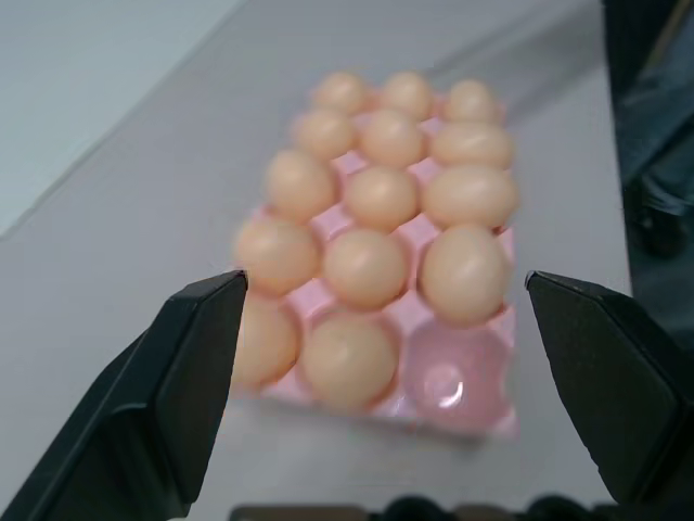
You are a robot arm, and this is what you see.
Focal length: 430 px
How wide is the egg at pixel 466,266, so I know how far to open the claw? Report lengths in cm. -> That'd be about 3.9cm.
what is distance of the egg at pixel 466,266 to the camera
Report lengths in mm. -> The egg at pixel 466,266 sits about 178mm away.
